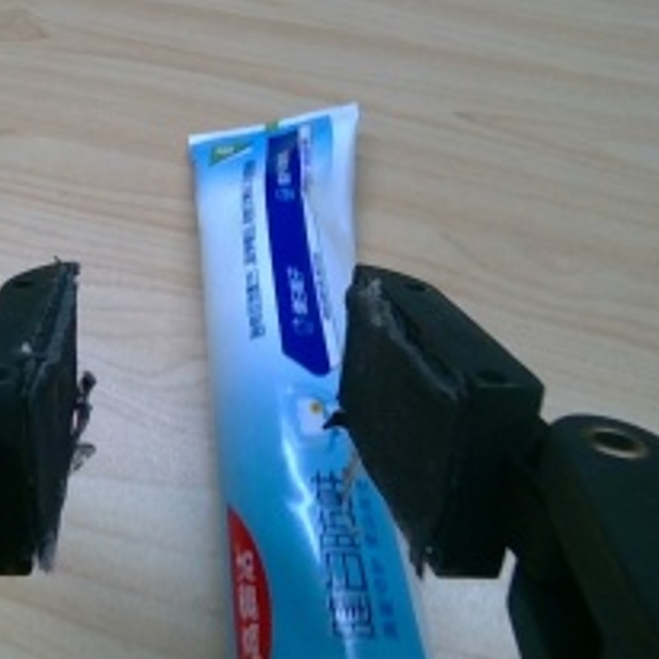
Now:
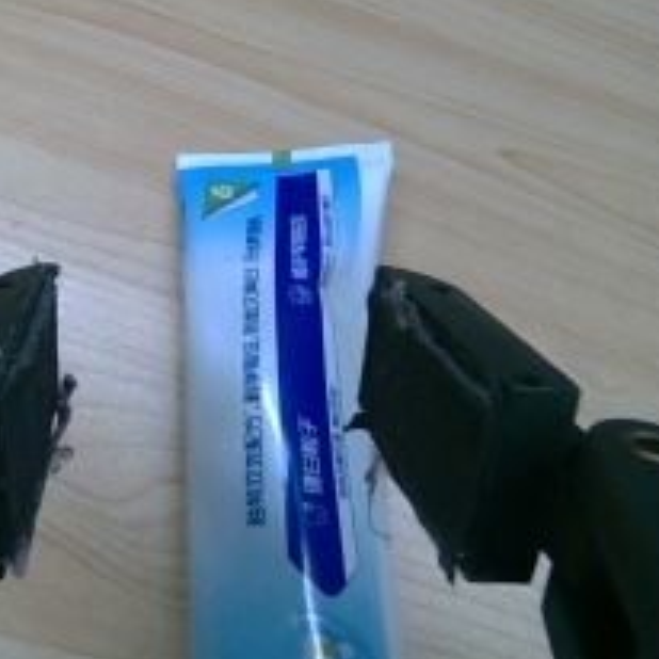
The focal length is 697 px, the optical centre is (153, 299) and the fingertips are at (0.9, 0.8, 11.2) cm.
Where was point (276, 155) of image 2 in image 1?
[267, 124]
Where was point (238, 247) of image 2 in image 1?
[237, 189]
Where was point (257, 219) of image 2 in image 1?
[251, 164]
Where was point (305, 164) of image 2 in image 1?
[289, 127]
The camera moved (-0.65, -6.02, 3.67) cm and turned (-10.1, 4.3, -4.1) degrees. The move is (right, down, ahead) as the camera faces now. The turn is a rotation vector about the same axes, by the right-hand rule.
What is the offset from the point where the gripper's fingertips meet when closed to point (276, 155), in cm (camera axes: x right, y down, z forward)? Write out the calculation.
In image 1: (267, 124)
Lens distortion: small
With the camera's turn undone = (267, 124) rotated by (10.1, -4.3, 4.1) degrees = (236, -4)
Parallax in y = -4 - 155 = -159 px
Pixels from centre = -4 - 299 = -303 px
Depth = (focal length * move down - pixels from centre * move ahead) / parallax = (697 * (-6.02) - (-303) * 3.67) / (-159) = (-4195.94 - (-1112.01)) / (-159) = -3083.93 / (-159) = 19.4 cm
Right of the camera = (x - centre x) * depth / focal length = (276 - 153) * 19.4 / 697 = 3.4 cm
Down from the camera = (y - centre y) * depth / focal length = (155 - 299) * 19.4 / 697 = -4.0 cm
Offset = (right, down, depth) - fingertips = (3.4, -4.0, 19.4) - (0.9, 0.8, 11.2) = (2.5, -4.8, 8.2) cm
Between the fingers? no
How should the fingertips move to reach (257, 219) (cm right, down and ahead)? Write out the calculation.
In image 1: (251, 164)
Lens distortion: small
With the camera's turn undone = (251, 164) rotated by (10.1, -4.3, 4.1) degrees = (216, 38)
Parallax in y = 38 - 219 = -181 px
Pixels from centre = 38 - 299 = -261 px
Depth = (focal length * move down - pixels from centre * move ahead) / parallax = (697 * (-6.02) - (-261) * 3.67) / (-181) = (-4195.94 - (-957.87)) / (-181) = -3238.07 / (-181) = 17.9 cm
Right of the camera = (x - centre x) * depth / focal length = (257 - 153) * 17.9 / 697 = 2.7 cm
Down from the camera = (y - centre y) * depth / focal length = (219 - 299) * 17.9 / 697 = -2.1 cm
Offset = (right, down, depth) - fingertips = (2.7, -2.1, 17.9) - (0.9, 0.8, 11.2) = (1.8, -2.9, 6.7) cm
Between the fingers? no
